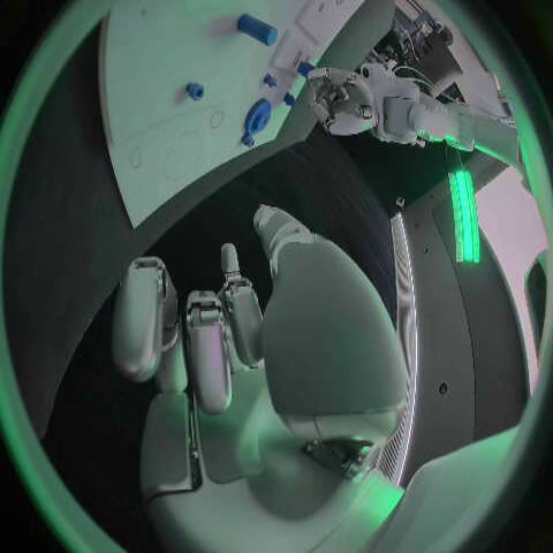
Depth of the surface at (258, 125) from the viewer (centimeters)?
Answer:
Approx. 23.0 centimeters.
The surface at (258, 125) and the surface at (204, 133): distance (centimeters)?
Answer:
Approx. 10.9 centimeters.
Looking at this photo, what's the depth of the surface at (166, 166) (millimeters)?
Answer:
Approx. 153 millimeters.
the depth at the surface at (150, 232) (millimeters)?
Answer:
Approx. 215 millimeters.
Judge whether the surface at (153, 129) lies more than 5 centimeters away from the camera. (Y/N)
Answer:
Y.
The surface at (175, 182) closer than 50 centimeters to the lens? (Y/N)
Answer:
Y.
